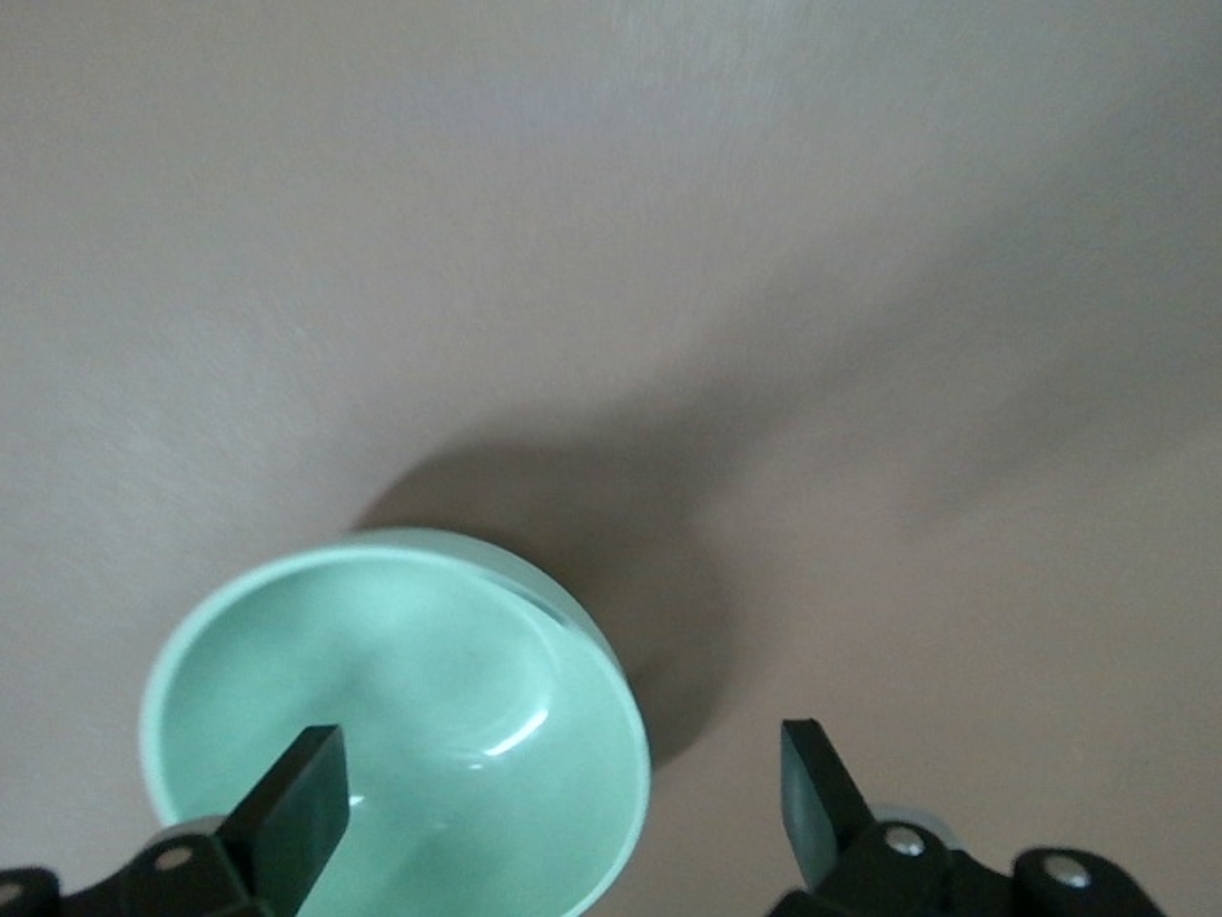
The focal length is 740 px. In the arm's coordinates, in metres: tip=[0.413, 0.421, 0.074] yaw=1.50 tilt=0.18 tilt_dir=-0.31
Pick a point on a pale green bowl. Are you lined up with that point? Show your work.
Pale green bowl: at (478, 692)
Spot straight below the gripper: (589, 580)
Offset right in the image: about -0.036 m
Offset up in the image: about -0.034 m
Image right, in the arm's axes = (cos(yaw), sin(yaw)) = (cos(1.50), sin(1.50)) = (0.071, 0.997)
Image up, in the arm's axes = (-sin(yaw), cos(yaw)) = (-0.997, 0.071)
Move = offset right * image right + offset up * image up = -0.036 * (0.071, 0.997) + (-0.034) * (-0.997, 0.071) = (0.031, -0.038) m
New position = tip + move = (0.413, 0.421) + (0.031, -0.038) = (0.444, 0.383) m
Distance to move = sqrt(0.031^2 + (-0.038)^2) = 0.049 m
Lined up (within 0.02 m)? 0.049 >= 0.02, so no
